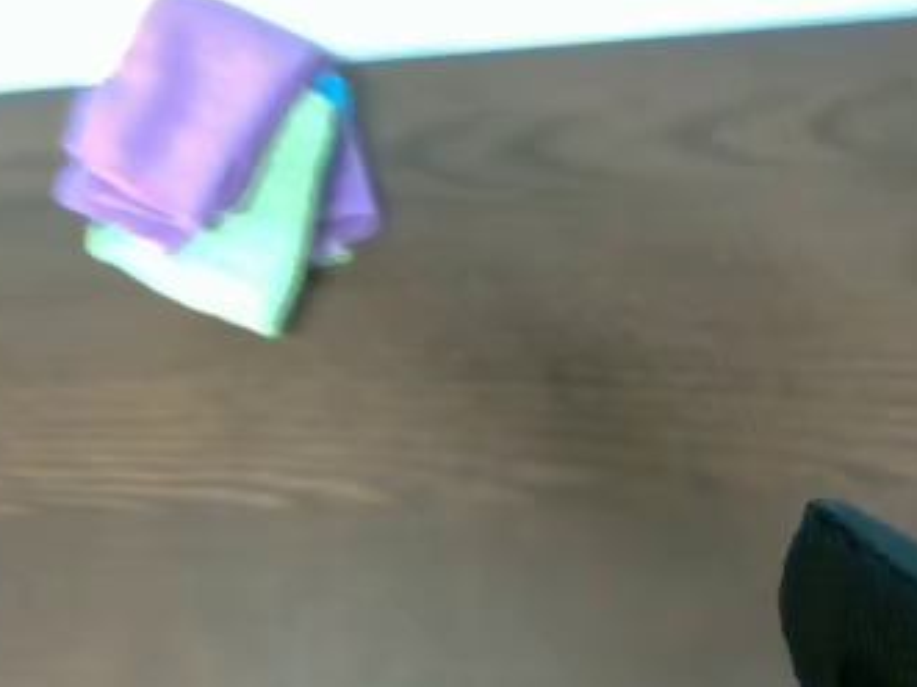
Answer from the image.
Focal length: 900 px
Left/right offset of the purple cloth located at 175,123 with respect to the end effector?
Left by 10.8 centimeters.

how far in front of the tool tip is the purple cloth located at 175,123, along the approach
Around 41.8 centimeters.

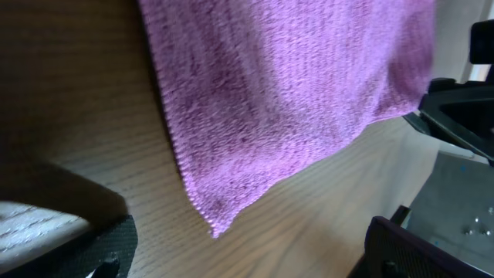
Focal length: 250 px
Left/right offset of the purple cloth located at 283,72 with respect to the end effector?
Right by 2.0 centimeters.

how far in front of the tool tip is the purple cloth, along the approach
Around 7.1 centimeters.

